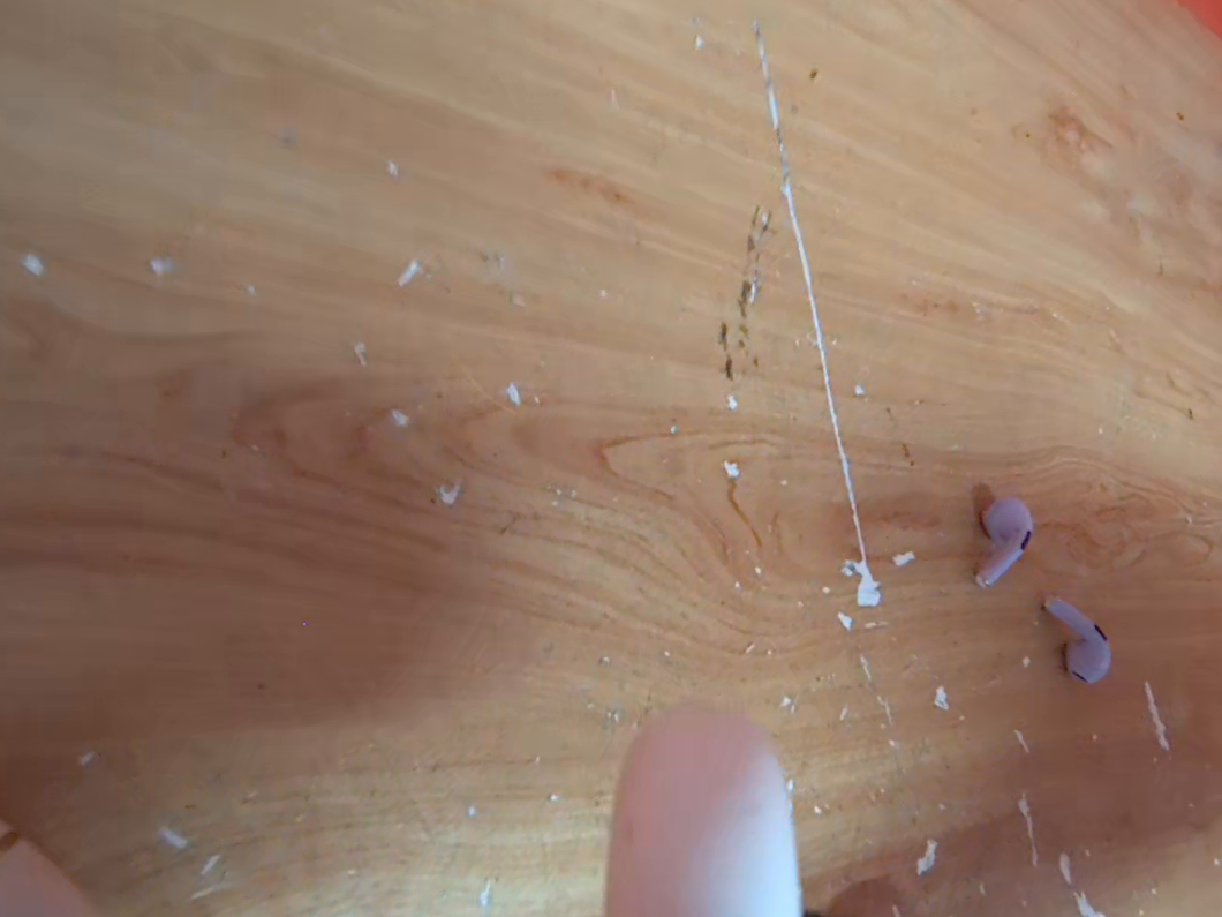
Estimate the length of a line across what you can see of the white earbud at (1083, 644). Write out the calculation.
Real size ≈ 2.9 cm
Opposite edges: (1069, 603), (1096, 682)
Apparent size = sqrt((1096 - 1069)^2 + (682 - 603)^2) = 83 px
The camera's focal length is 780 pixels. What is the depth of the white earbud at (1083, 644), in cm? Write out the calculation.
Distance = focal length * real size / apparent size = 780 * 2.9 / 83 = 27.3 cm
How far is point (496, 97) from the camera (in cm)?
19.4
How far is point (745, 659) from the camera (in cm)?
20.6
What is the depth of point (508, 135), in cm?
19.4
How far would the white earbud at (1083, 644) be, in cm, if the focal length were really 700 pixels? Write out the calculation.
Distance = focal length * real size / apparent size = 700 * 2.9 / 83 = 24.5 cm
